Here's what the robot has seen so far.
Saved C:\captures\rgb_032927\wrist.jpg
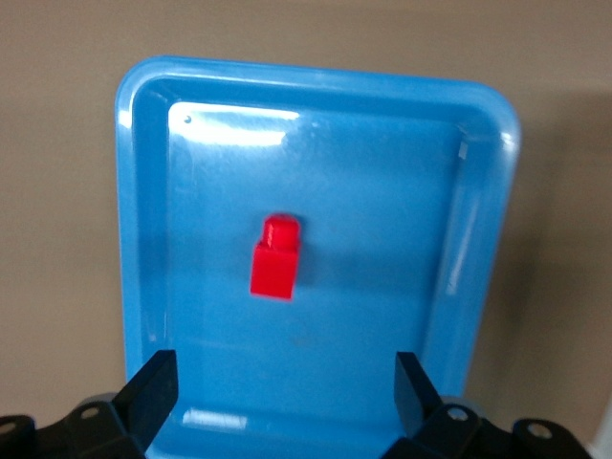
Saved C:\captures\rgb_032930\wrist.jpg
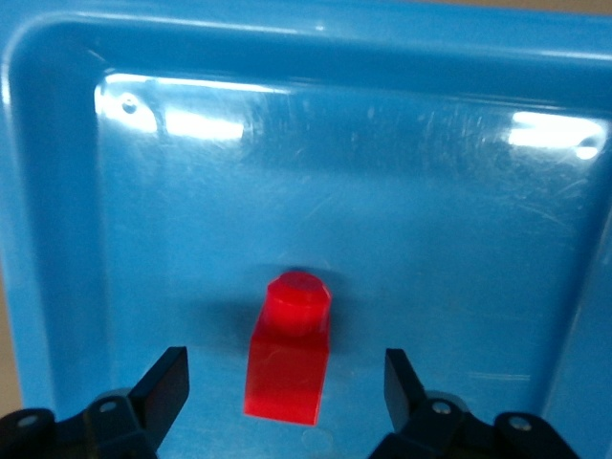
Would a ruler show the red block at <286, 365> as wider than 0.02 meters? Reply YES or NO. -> YES
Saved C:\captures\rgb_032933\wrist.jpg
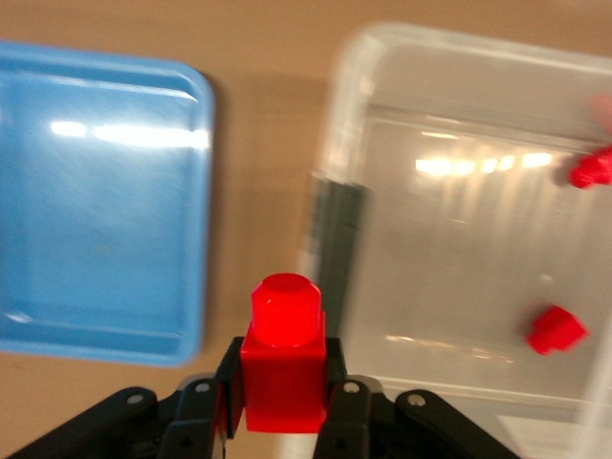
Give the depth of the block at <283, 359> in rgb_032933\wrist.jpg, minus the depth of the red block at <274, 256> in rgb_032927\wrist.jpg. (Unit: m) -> -0.125
